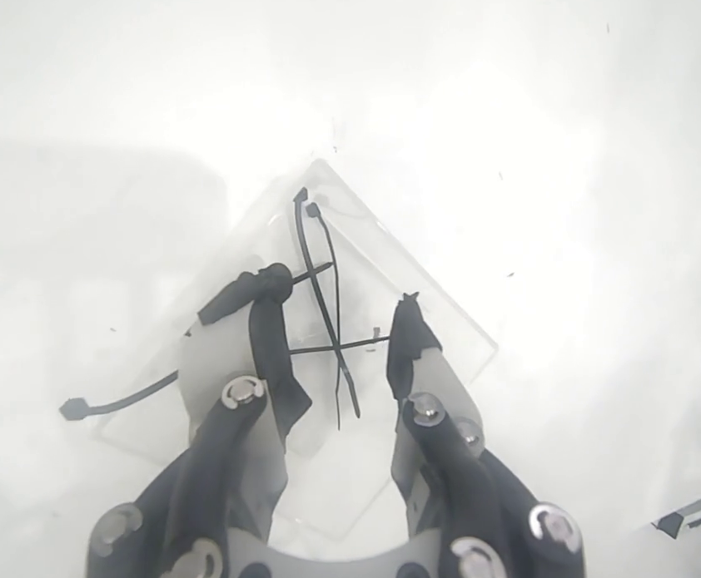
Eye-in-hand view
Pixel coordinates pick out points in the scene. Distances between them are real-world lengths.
What is the Euclidean distance between the spot at pixel (352, 440) and the spot at pixel (688, 169)? -> 9.4 inches
The spot at pixel (326, 71) closer than 7 inches to the lens? Reply YES or NO. -> YES
Give me the range from the camera to the spot at pixel (16, 509). -> 4.9 inches
What's the depth of the spot at pixel (678, 251) in this frame? -> 9.1 inches
Of the spot at pixel (688, 169) and the spot at pixel (106, 211), which has the smaller depth? -> the spot at pixel (106, 211)
Does the spot at pixel (352, 440) sit beyond the 10 inches mark from the camera? Reply YES or NO. -> NO
For this image, determine the depth of the spot at pixel (699, 116). -> 8.3 inches
